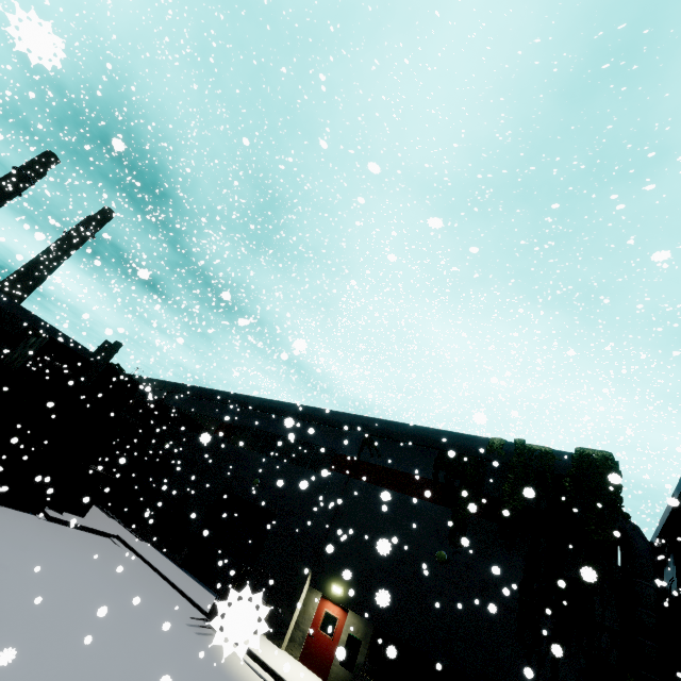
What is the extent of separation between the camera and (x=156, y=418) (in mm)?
30656

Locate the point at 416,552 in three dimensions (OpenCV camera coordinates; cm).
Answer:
(321, 895, 1435)

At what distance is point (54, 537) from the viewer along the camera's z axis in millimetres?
15391

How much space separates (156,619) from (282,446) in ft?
34.2

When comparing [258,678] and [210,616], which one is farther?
[210,616]

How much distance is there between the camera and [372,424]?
19.2 m

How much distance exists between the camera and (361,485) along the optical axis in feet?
57.1

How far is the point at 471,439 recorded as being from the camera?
1603 cm

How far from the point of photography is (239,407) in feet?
84.1

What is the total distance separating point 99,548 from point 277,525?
8.69 m

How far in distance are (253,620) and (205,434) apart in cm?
412

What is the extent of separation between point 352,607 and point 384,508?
10012 millimetres

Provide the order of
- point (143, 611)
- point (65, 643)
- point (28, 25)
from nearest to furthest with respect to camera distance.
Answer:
point (28, 25) < point (65, 643) < point (143, 611)

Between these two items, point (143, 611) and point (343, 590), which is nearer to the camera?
point (143, 611)

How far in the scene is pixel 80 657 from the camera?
825 centimetres

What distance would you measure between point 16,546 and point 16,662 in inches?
300

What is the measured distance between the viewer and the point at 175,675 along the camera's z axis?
9398 mm

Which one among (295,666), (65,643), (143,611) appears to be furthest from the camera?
(295,666)

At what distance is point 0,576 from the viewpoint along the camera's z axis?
10.1 metres

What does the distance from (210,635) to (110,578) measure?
476 centimetres

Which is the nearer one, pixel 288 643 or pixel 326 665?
pixel 326 665

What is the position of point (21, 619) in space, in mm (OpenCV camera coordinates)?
(-8029, 7037, 8578)

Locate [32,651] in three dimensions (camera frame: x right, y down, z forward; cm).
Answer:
(-692, 699, 765)
